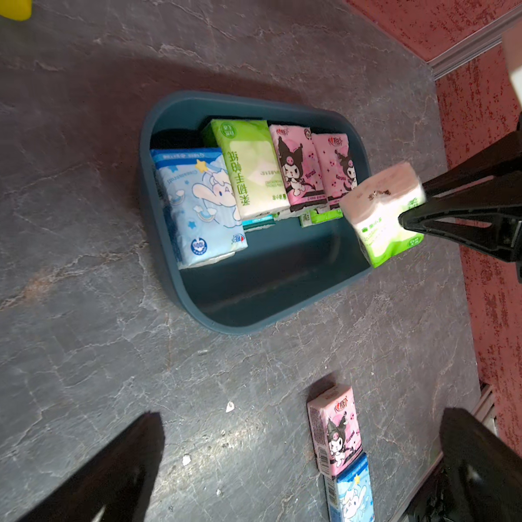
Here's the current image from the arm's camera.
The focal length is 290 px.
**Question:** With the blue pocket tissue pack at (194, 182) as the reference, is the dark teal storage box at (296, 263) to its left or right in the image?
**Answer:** Right

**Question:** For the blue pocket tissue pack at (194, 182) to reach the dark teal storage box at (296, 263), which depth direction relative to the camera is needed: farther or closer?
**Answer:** Farther

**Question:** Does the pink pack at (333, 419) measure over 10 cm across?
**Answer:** Nope

